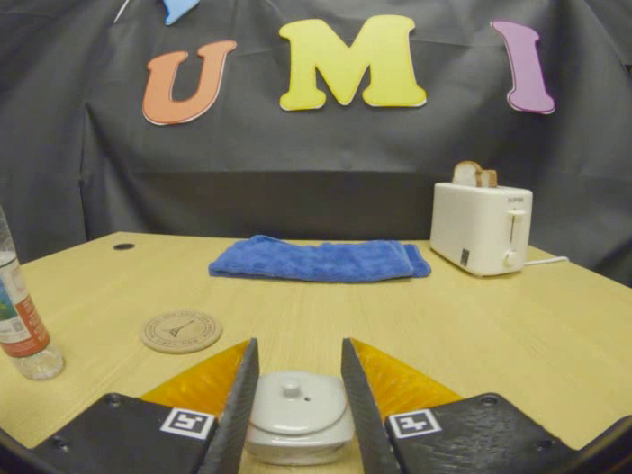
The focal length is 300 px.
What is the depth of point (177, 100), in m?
0.76
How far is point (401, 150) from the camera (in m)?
0.64
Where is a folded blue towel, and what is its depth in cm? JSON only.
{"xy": [319, 258], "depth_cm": 52.1}
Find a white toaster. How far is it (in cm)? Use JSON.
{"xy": [481, 227], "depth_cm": 42.2}
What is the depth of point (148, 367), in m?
0.22
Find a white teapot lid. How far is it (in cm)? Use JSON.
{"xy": [296, 405], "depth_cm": 10.4}
